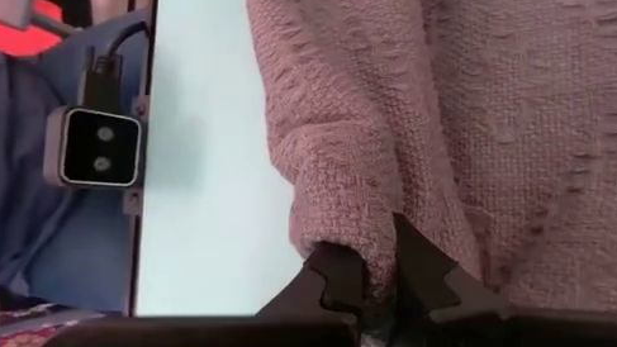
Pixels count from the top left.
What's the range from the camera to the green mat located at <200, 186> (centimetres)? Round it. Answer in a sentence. The depth of the green mat located at <200, 186> is 25 centimetres.
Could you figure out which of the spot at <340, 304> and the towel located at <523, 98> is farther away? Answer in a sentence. In this photo, of the spot at <340, 304> and the towel located at <523, 98>, the more distant one is the towel located at <523, 98>.
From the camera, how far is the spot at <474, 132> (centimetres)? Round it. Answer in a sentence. From the lens, the spot at <474, 132> is about 14 centimetres away.
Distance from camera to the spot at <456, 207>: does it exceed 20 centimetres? no
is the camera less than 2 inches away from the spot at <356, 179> no
